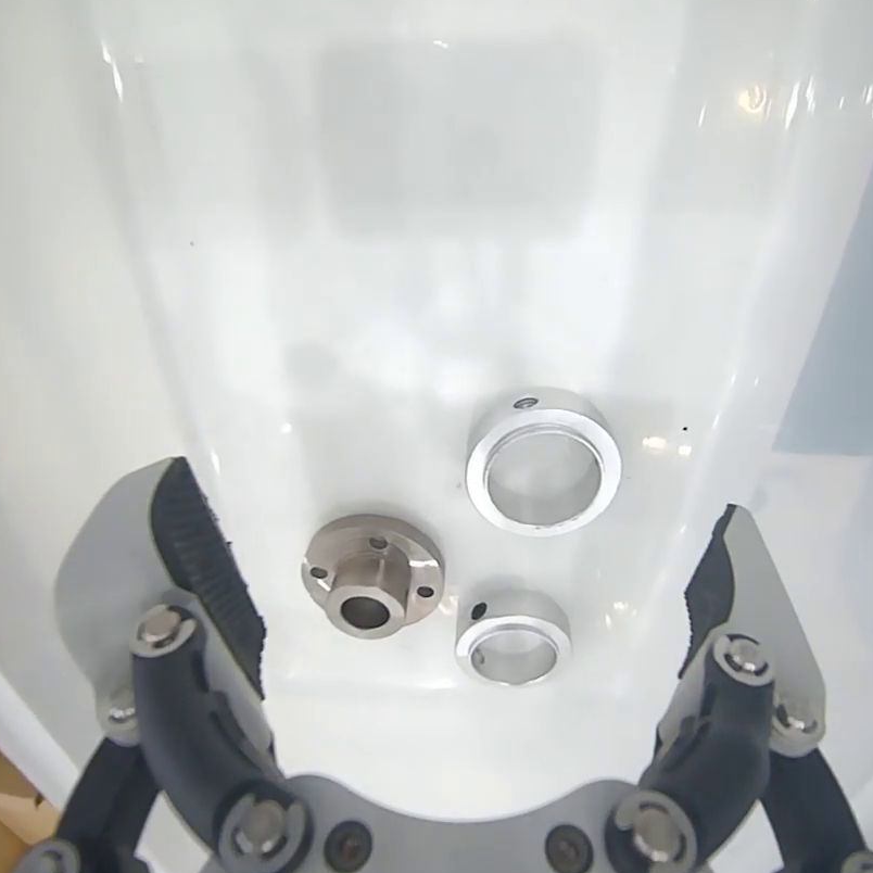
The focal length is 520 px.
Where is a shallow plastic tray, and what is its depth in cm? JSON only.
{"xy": [808, 231], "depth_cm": 13.3}
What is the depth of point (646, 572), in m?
0.204
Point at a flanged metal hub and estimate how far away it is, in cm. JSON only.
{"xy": [370, 580], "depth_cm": 18.3}
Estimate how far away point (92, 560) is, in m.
0.084
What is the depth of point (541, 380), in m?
0.161
